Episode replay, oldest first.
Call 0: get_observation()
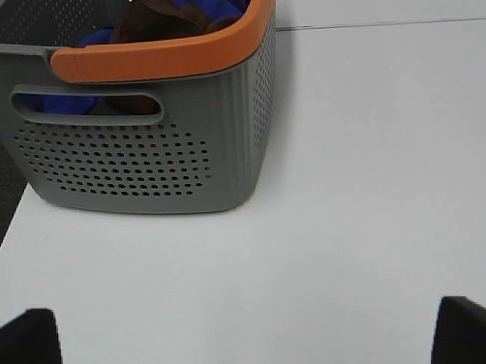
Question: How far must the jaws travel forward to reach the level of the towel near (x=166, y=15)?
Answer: ~42.7 cm

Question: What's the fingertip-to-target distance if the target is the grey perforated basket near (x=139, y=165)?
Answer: ~32.3 cm

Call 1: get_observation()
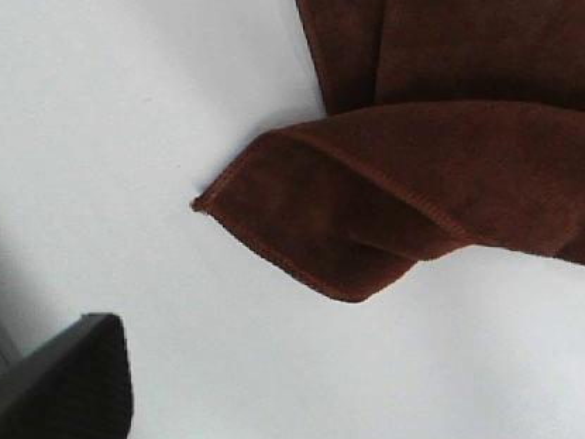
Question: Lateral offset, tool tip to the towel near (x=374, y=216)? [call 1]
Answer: Right 0.9 cm

